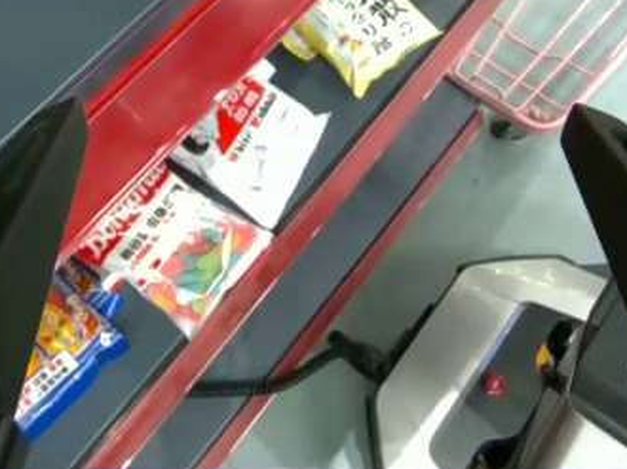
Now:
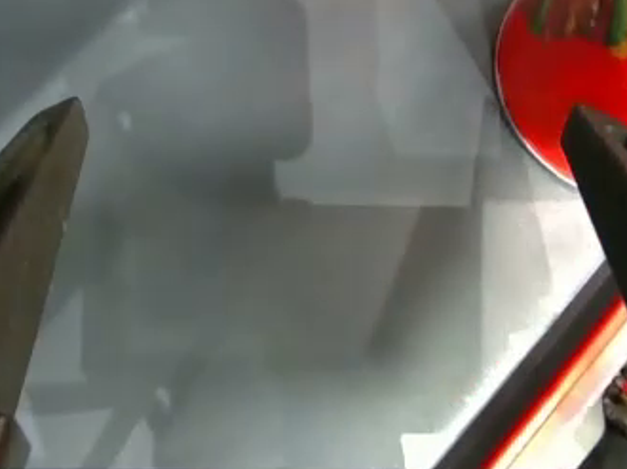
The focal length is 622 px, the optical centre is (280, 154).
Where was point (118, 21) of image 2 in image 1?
out of view
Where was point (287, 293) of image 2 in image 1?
out of view
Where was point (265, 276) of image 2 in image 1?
out of view
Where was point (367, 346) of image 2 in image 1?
out of view
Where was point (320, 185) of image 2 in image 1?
out of view
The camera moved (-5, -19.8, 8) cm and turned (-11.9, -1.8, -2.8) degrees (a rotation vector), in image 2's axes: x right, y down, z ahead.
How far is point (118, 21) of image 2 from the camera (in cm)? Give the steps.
In image 1: out of view, so can't triangulate
Estimated depth ≈ 17.0 cm
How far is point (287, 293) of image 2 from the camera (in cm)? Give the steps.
In image 1: out of view, so can't triangulate
Estimated depth ≈ 15.0 cm
